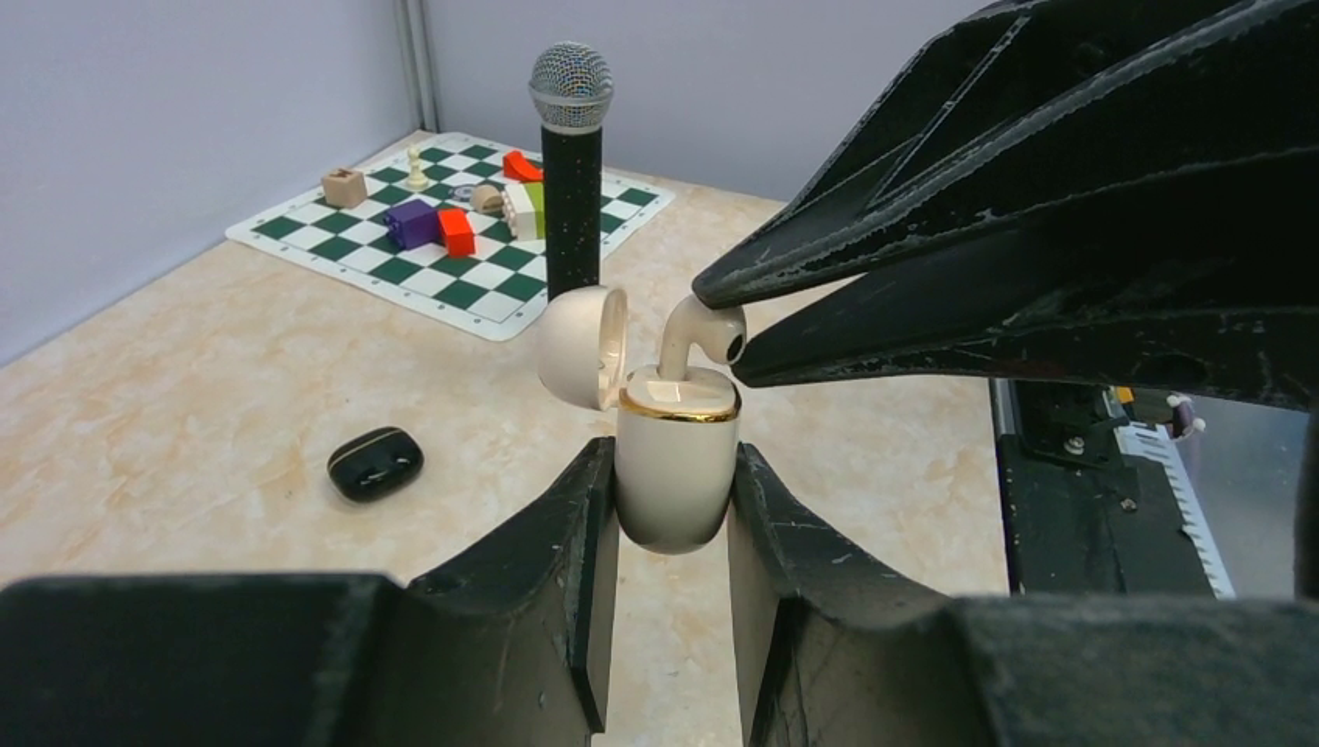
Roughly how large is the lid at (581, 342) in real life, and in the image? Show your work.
Actual span ≈ 2.0 cm
Edges: (581, 288), (581, 406)
Apparent span = 406 - 288 = 118 px
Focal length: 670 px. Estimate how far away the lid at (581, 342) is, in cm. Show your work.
Distance = focal length · actual span / apparent span = 670 · 2.0 / 118 = 11.4 cm
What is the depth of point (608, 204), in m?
0.75
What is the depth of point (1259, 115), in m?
0.08
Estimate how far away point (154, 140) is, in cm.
57.5
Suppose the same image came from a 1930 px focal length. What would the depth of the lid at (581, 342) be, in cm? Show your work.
Distance = focal length · actual span / apparent span = 1930 · 2.0 / 118 = 32.7 cm
